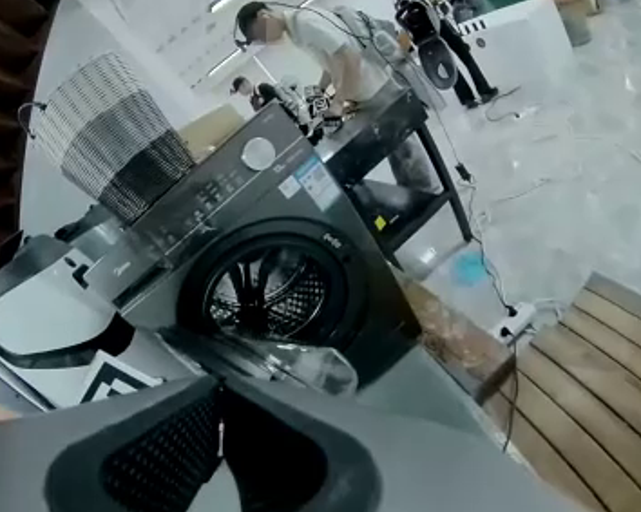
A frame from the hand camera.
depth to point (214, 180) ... 48.1 cm
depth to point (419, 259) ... 149.5 cm
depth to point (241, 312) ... 67.7 cm
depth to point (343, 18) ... 113.8 cm
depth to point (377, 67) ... 116.7 cm
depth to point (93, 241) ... 107.1 cm
